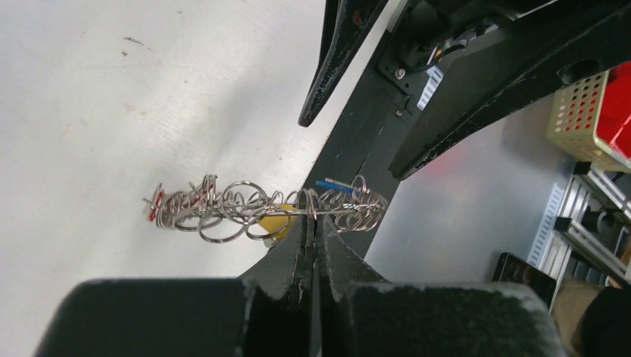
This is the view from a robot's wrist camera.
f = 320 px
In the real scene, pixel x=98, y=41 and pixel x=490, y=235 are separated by 60.3 cm, point to point.
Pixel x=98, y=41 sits 30.8 cm from the camera.
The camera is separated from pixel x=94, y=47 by 30.7 cm.
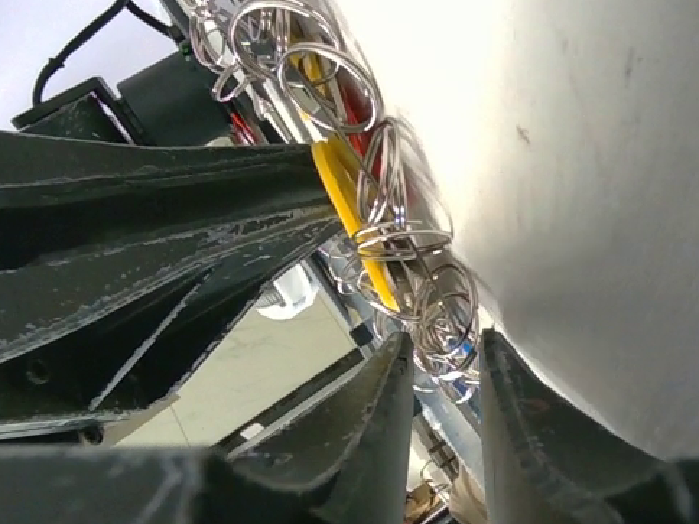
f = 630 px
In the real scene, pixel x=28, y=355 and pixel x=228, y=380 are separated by 293.0 cm, point to point.
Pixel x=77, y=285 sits 13.4 cm from the camera.
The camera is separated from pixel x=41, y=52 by 71.8 cm.
